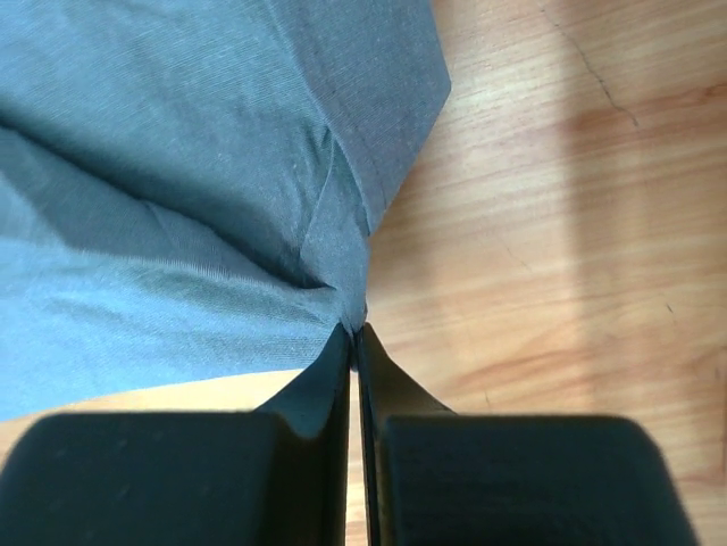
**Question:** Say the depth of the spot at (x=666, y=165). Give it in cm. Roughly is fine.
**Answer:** 14

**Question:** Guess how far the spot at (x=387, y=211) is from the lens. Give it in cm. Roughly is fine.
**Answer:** 16

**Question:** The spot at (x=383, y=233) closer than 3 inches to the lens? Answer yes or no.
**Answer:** No

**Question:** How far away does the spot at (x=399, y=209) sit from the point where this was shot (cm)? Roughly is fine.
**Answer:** 16

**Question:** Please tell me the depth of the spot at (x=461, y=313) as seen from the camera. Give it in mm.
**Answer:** 175

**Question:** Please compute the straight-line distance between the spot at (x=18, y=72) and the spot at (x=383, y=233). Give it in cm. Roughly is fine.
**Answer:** 13

